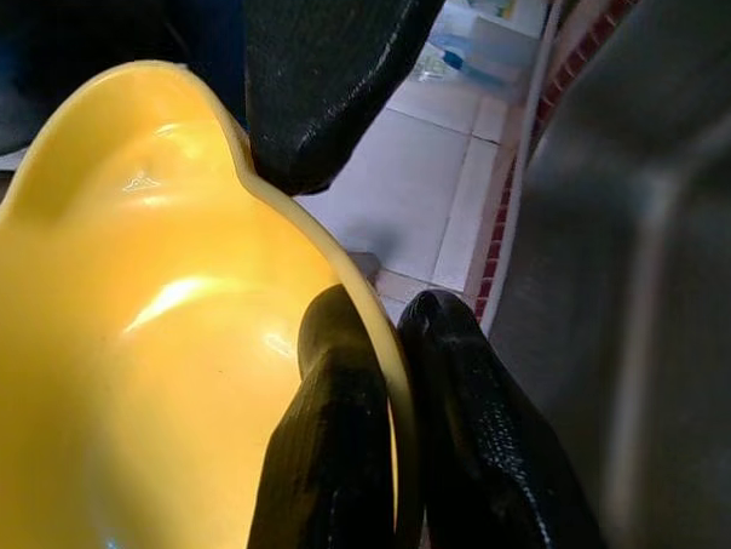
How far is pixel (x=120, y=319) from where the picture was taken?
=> 143 millimeters
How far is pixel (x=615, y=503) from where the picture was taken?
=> 386 millimeters
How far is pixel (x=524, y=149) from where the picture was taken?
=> 473 millimeters
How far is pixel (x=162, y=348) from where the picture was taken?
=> 142 millimeters
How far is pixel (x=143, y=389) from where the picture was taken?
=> 141 millimeters
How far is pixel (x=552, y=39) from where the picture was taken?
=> 484 millimeters
